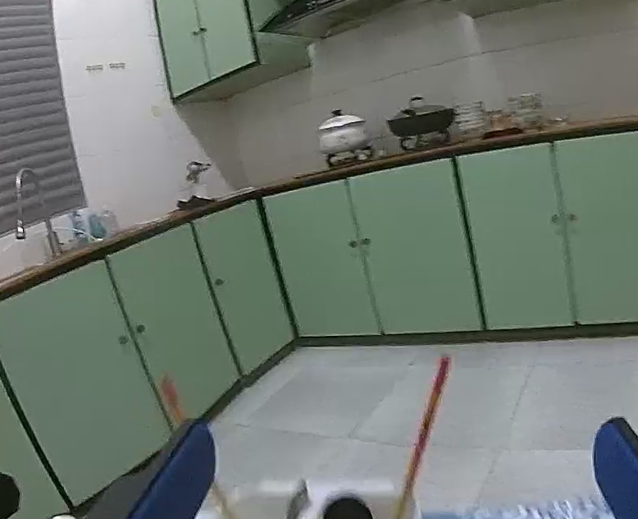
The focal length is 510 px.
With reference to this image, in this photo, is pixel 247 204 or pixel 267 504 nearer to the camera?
pixel 267 504

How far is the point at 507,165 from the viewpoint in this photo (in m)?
1.672

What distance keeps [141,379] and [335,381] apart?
768mm

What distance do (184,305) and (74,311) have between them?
0.485m

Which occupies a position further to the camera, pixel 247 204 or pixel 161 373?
pixel 247 204

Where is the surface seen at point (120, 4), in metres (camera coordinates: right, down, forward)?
(-1.117, -1.355, 2.313)

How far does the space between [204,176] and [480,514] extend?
2572 millimetres

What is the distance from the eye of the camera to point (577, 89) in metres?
1.904

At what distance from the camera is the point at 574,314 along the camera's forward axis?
169.1 cm

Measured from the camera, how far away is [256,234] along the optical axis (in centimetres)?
229.4

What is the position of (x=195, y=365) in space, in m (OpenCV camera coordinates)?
(-0.486, 0.401, 1.885)

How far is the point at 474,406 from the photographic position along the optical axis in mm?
1504

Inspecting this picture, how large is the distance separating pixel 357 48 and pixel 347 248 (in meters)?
1.062

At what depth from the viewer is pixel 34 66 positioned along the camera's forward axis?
1925 millimetres

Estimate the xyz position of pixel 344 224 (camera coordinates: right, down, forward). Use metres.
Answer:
(0.107, -0.147, 2.119)

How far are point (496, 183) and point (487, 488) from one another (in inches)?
41.86

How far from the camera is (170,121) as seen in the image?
8.529 feet

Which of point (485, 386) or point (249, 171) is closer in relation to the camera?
point (485, 386)

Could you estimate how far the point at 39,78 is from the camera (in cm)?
195.7

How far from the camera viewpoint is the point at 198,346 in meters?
1.914

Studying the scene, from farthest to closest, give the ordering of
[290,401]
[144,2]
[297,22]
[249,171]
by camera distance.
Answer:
[249,171]
[144,2]
[297,22]
[290,401]

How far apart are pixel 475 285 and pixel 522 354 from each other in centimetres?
32.7

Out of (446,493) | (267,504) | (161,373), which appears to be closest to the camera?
(267,504)
